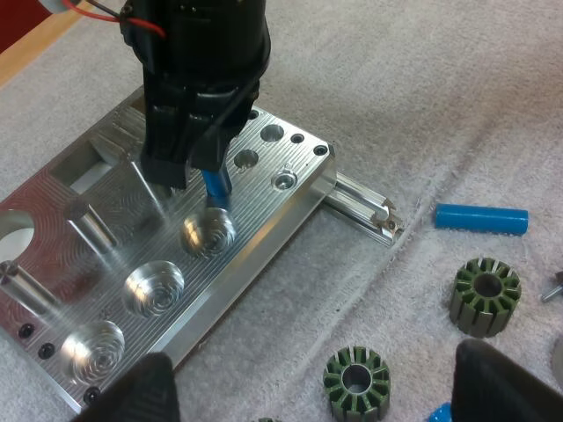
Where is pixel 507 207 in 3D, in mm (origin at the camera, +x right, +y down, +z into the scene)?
(166, -11, 417)

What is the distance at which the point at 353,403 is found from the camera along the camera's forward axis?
1.022 ft

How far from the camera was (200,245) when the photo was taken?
0.365 meters

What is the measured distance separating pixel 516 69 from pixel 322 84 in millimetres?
179

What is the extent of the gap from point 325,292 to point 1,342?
246 mm

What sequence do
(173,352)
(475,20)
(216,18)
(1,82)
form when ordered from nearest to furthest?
(216,18) < (173,352) < (475,20) < (1,82)

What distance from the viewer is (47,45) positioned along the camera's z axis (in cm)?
60.9

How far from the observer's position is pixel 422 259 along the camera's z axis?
0.401 metres

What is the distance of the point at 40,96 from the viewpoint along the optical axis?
0.559m

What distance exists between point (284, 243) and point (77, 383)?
6.96 inches

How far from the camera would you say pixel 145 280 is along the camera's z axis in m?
0.355

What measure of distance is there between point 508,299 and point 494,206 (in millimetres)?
106

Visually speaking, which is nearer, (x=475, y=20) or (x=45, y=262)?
(x=45, y=262)

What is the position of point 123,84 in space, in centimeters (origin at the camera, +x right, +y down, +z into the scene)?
(-17.3, -14.0, 55.3)

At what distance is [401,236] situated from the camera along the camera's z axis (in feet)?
1.352

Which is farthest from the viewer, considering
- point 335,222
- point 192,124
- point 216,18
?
point 335,222

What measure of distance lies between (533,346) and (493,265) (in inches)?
2.41

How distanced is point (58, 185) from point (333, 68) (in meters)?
0.277

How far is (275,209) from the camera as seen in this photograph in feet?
1.223

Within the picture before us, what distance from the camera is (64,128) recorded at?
527mm

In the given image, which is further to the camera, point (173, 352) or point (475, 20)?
point (475, 20)

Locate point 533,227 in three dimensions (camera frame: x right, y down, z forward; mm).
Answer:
(180, 5, 405)
